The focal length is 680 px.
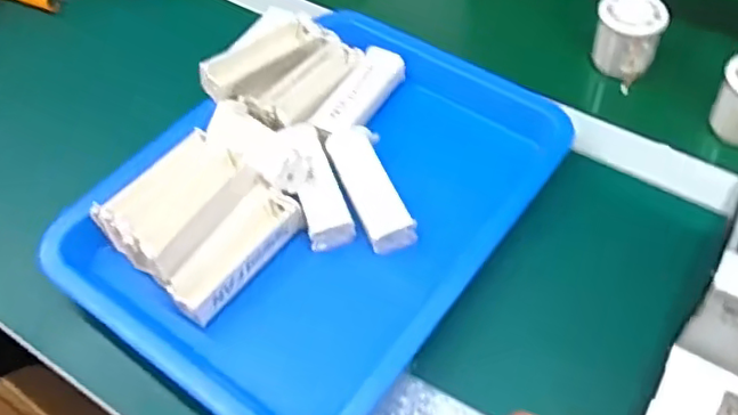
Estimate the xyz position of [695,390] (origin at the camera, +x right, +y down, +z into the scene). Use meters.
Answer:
(0.168, 0.094, 0.344)

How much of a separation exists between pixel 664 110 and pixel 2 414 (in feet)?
2.616

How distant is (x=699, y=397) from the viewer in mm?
342

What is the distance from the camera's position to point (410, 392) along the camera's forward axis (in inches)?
17.16

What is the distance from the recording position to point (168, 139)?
1.804 ft

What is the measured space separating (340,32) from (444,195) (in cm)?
18.5

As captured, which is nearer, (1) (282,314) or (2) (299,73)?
(1) (282,314)

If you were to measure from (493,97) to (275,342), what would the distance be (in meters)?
0.264

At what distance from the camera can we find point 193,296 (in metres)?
0.478

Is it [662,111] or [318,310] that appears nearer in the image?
[318,310]

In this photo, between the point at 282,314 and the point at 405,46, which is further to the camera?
the point at 405,46

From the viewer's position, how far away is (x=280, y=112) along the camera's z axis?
0.544 m

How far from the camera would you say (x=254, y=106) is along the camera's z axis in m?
0.553

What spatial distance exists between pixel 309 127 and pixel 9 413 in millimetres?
562

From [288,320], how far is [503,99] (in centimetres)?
25.0

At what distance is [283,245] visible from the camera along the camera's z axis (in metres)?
0.491

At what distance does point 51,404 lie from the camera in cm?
87.0

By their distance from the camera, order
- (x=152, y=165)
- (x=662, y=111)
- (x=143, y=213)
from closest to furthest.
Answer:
(x=143, y=213), (x=152, y=165), (x=662, y=111)

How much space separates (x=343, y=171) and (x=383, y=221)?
2.27 inches

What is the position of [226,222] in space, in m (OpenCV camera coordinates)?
(-0.099, 0.010, 0.489)

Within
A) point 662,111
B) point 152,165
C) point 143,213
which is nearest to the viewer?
point 143,213

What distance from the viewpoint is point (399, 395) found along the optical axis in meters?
0.435

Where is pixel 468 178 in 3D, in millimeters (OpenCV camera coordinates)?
(78, -23, 528)
